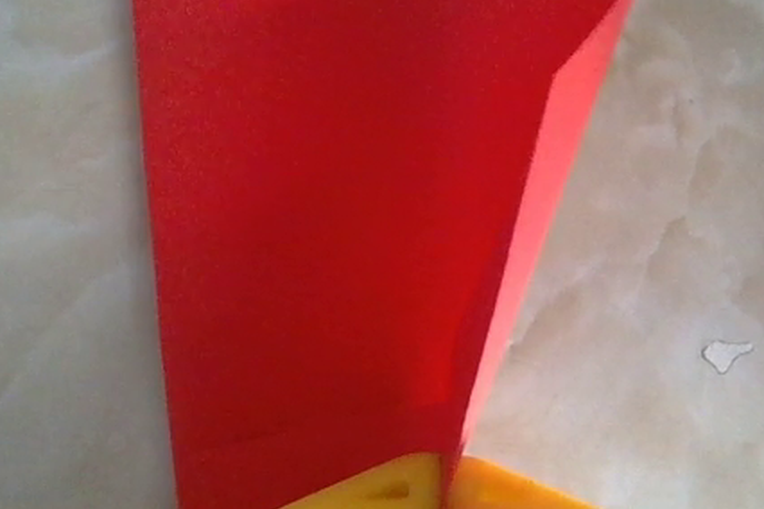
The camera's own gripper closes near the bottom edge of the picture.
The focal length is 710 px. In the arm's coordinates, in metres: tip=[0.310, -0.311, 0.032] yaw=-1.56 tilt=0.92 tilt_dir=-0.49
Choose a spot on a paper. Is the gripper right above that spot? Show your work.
Paper: at (341, 158)
Spot straight below the gripper: (385, 488)
Error right in the image ≈ -0.010 m
Error up in the image ≈ 0.051 m
Image right, in the arm's axes = (cos(yaw), sin(yaw)) = (cos(-1.56), sin(-1.56)) = (0.011, -1.000)
Image up, in the arm's axes = (-sin(yaw), cos(yaw)) = (1.000, 0.011)
Move = error right × image right + error up × image up = -0.010 × (0.011, -1.000) + 0.051 × (1.000, 0.011) = (0.051, 0.011) m
Goal = tip + move = (0.310, -0.311) + (0.051, 0.011) = (0.361, -0.300) m
Length of the move = √(0.051² + 0.011²) = 0.052 m
Lined up (within 0.02 m)? 0.052 ≥ 0.02, so no
